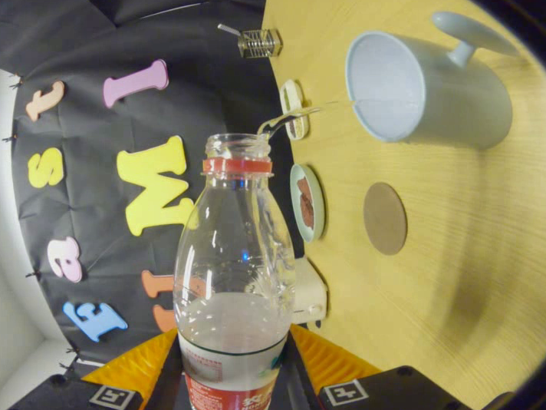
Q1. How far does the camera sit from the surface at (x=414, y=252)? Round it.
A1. approximately 24 cm

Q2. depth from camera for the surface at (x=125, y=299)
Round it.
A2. approximately 79 cm

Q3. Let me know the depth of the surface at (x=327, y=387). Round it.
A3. approximately 7 cm

